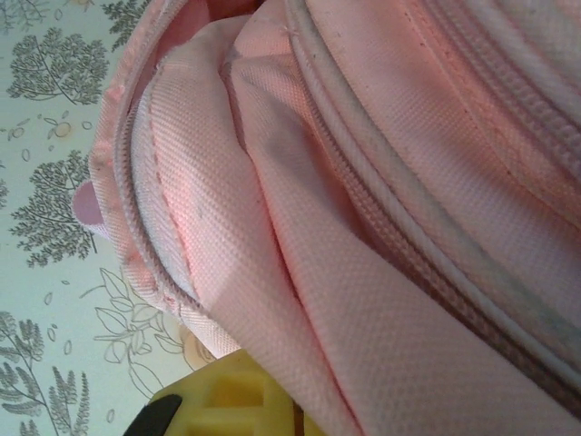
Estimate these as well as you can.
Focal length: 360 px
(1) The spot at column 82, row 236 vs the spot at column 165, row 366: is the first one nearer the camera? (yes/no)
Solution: no
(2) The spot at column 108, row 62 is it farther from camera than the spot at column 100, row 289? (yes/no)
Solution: yes
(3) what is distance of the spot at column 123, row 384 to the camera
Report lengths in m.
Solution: 0.141
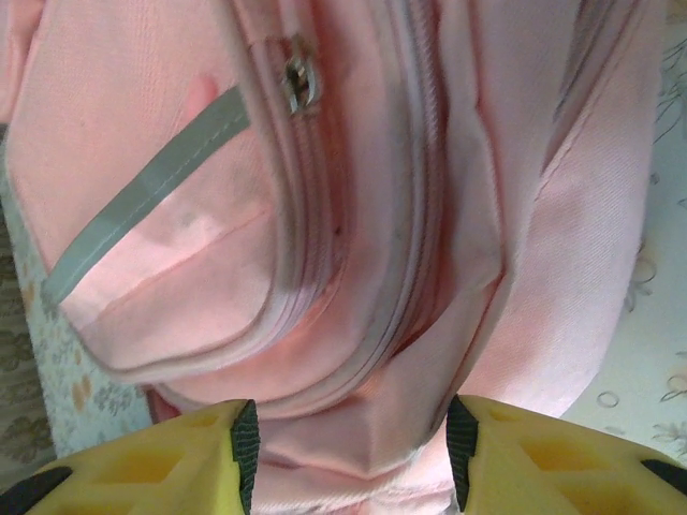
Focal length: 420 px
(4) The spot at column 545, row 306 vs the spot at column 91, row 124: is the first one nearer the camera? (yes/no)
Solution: yes
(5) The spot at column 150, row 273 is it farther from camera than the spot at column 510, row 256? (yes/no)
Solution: yes
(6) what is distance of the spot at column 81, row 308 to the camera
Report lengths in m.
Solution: 0.201
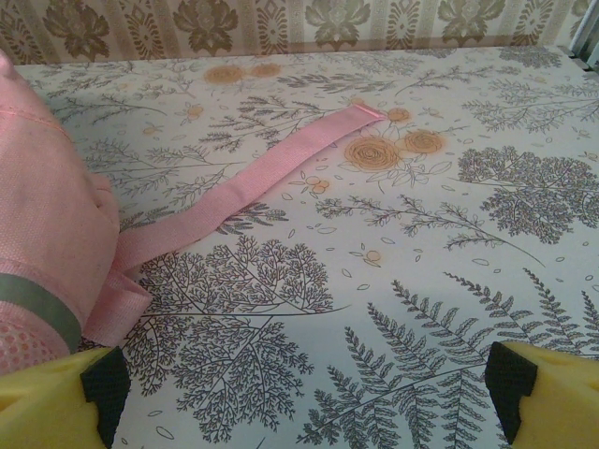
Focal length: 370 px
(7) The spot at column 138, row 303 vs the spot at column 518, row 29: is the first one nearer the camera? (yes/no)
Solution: yes
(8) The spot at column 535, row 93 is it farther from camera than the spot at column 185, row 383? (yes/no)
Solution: yes
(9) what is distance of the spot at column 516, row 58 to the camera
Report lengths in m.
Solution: 0.360
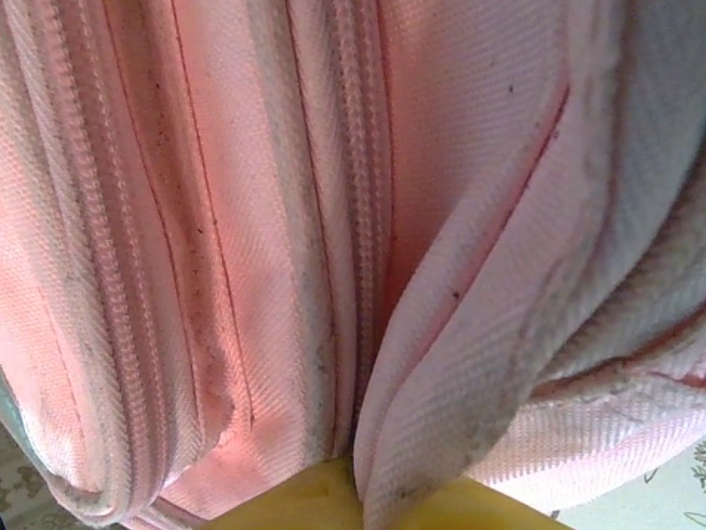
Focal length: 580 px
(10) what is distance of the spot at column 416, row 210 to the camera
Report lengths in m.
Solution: 0.084
